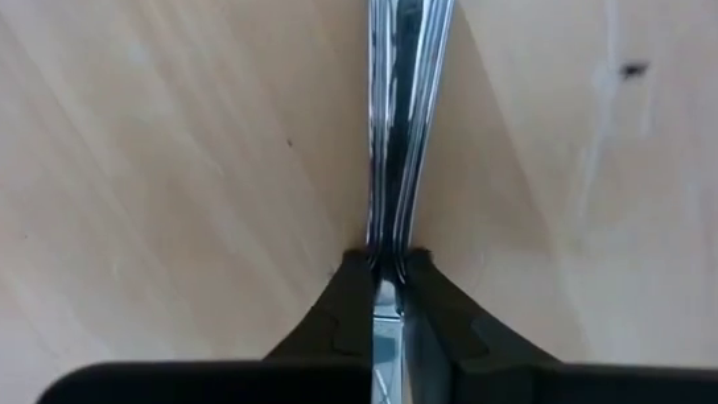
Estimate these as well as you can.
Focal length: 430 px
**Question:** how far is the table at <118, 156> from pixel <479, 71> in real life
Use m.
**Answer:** 0.085 meters or so.

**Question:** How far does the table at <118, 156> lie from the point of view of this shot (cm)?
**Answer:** Looks like 10.0 centimeters.

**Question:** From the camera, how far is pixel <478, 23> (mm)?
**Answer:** About 87 millimeters.

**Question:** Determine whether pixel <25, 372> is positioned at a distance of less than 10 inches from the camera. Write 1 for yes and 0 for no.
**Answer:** 1

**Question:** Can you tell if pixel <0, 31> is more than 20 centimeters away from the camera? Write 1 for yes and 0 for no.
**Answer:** 0

